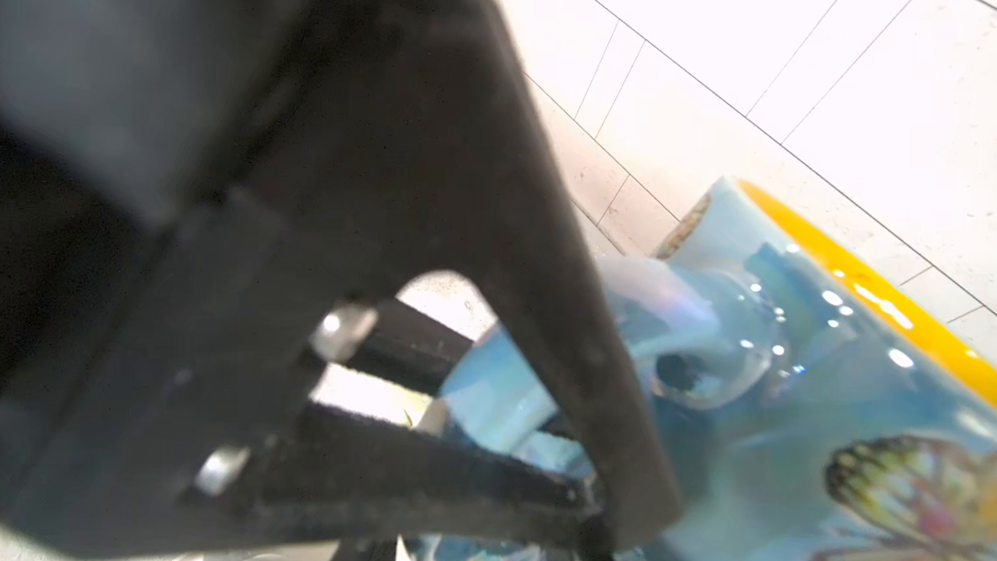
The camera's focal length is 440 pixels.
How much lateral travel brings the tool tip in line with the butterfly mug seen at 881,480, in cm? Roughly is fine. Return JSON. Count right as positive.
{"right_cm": 6}
